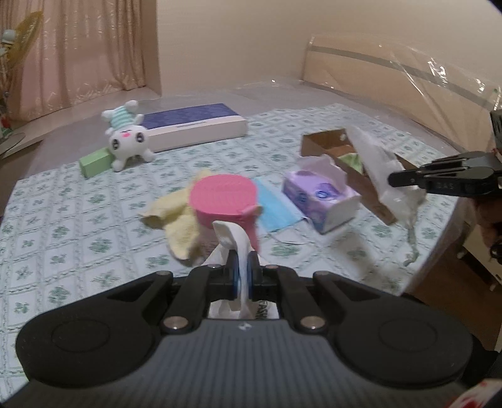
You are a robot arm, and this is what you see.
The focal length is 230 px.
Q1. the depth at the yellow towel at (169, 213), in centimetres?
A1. Close to 43.8 centimetres.

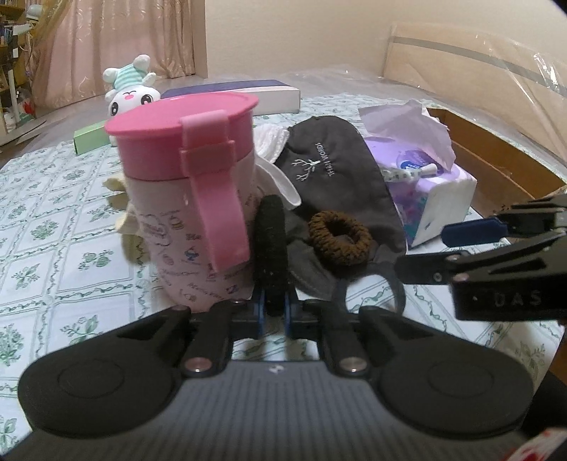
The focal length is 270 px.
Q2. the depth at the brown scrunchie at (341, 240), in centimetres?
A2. Close to 18.4 centimetres.

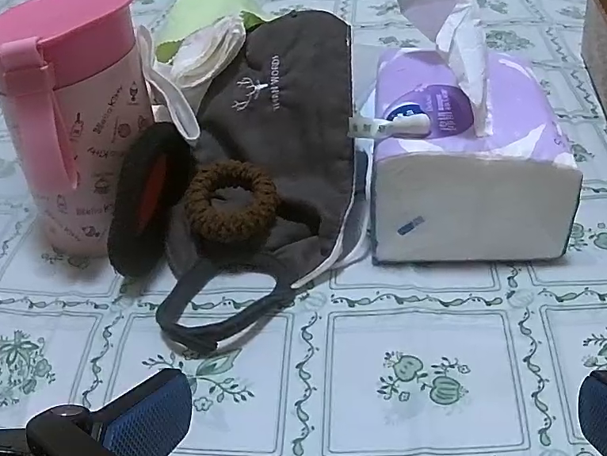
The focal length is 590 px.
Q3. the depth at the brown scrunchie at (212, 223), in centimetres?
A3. Close to 28.2 centimetres.

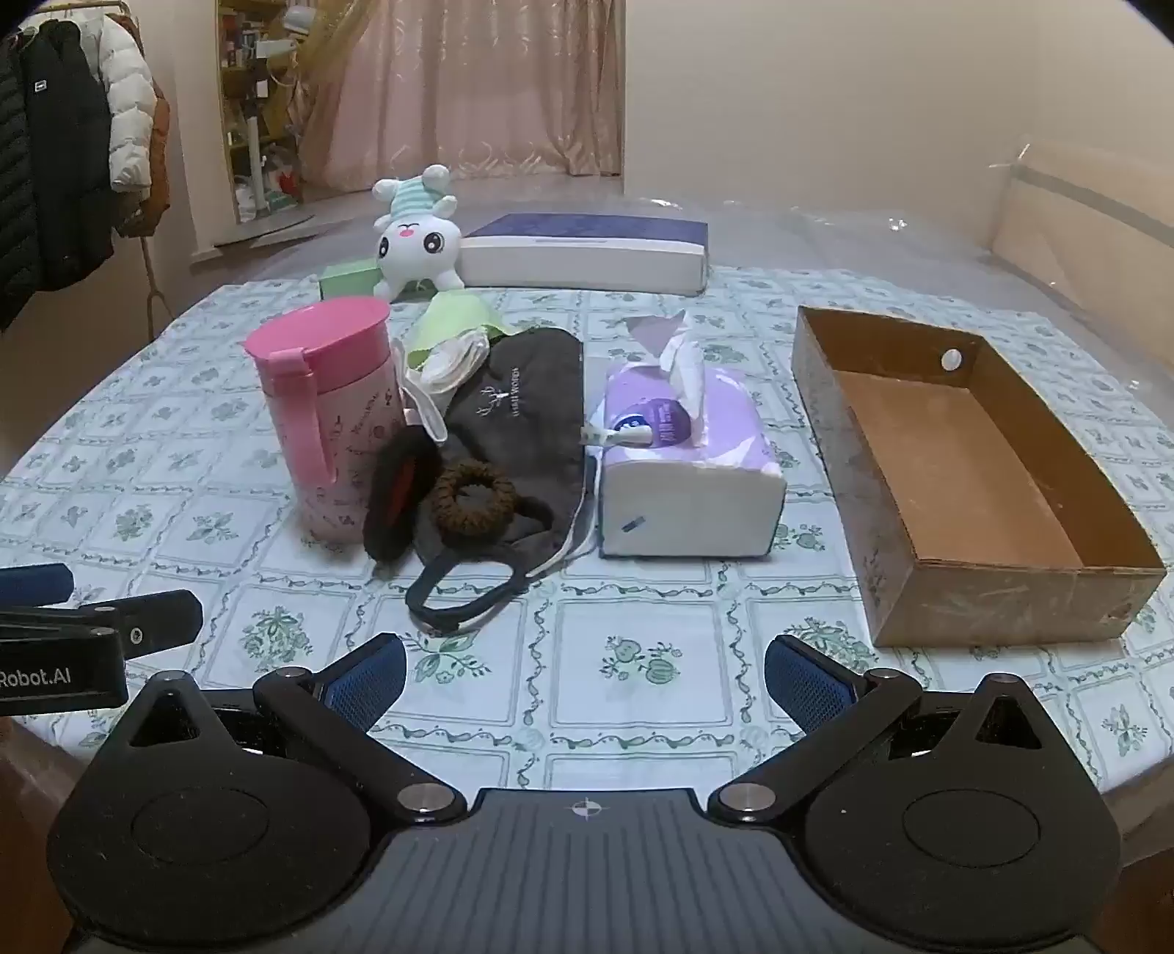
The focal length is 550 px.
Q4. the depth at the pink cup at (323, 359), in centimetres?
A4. Close to 26.1 centimetres.

